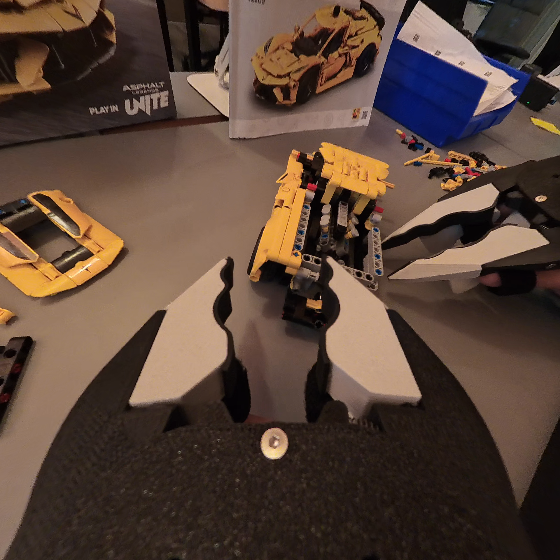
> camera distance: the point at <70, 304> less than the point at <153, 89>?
Yes
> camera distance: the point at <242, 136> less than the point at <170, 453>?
No
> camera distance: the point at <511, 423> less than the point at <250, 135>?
Yes
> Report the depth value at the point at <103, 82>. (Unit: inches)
10.0 in
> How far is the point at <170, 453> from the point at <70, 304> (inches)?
6.9 in
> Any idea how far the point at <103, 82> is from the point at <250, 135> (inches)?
6.7 in
